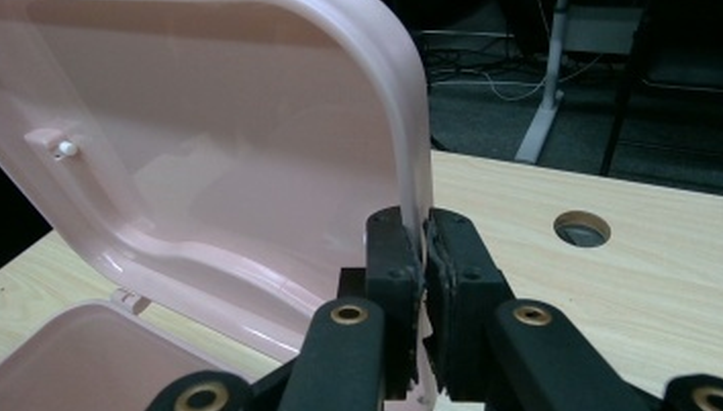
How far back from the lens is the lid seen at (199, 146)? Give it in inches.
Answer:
7.1 in.
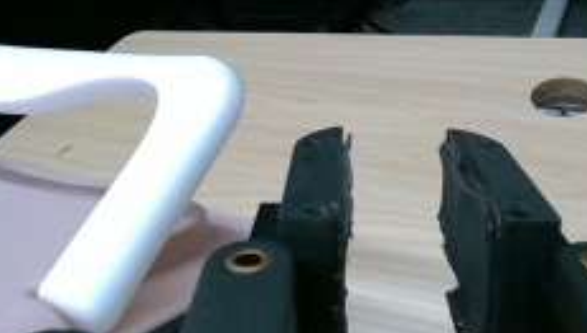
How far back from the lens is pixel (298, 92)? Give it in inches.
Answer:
20.2 in.
